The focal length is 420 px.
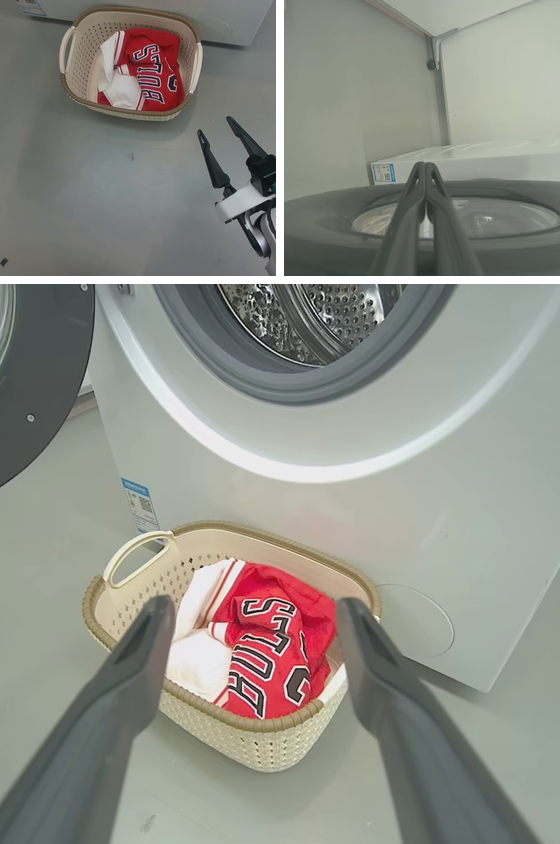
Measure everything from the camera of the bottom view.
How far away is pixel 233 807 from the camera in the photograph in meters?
0.412

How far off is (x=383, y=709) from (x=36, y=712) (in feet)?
1.832

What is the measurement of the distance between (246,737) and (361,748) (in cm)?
17.4

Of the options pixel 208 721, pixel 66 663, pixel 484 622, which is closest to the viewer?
pixel 208 721

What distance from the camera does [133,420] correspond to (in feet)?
1.865

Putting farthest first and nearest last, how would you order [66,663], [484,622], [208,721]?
[66,663] → [484,622] → [208,721]

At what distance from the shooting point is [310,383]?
16.77 inches

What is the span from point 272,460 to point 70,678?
0.399 meters

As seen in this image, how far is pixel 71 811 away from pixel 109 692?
0.079 ft

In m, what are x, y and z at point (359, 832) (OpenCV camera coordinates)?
(0.080, 0.268, 0.398)

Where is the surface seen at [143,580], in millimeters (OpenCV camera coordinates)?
(-175, 21, 514)

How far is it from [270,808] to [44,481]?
0.951 meters

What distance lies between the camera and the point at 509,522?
1.249 feet

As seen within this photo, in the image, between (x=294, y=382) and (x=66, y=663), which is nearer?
(x=294, y=382)

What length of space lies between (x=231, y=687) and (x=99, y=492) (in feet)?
2.332

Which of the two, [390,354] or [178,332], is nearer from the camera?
[390,354]

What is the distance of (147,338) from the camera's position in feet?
1.642

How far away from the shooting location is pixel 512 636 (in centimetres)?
44.1

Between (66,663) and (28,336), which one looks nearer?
(28,336)

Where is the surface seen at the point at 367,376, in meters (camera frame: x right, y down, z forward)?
(0.077, -0.169, 0.398)

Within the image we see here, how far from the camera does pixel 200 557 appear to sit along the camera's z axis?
0.567 m

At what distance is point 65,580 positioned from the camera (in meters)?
0.704

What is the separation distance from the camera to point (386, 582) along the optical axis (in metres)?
0.485
